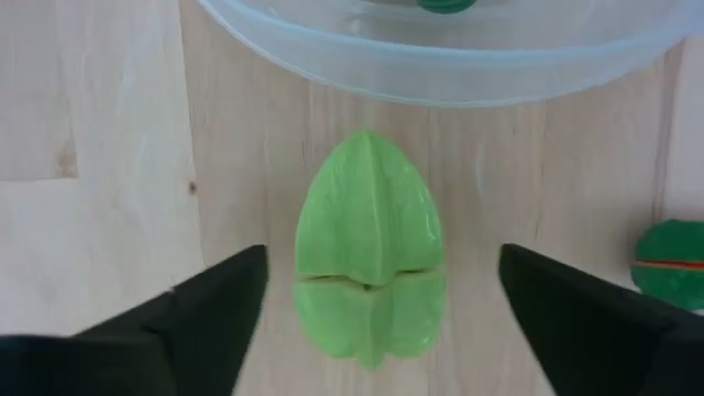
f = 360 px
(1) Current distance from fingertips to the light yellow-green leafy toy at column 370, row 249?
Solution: roughly 0.7 centimetres
